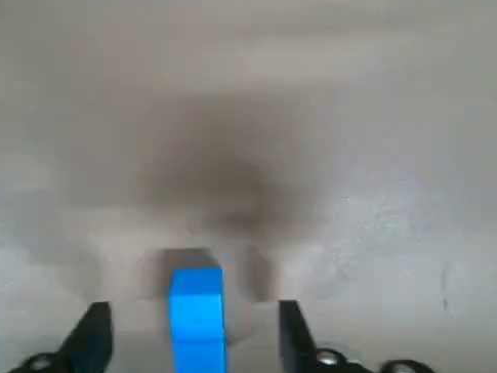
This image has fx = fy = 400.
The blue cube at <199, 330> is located 1.8 cm from the end effector's fingertips.
